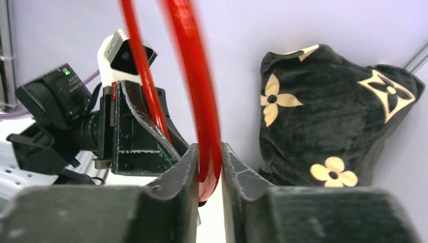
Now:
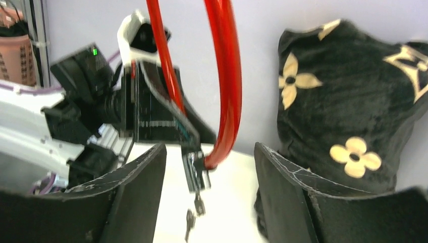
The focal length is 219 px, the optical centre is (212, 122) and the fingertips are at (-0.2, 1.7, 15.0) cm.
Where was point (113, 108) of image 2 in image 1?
[90, 134]
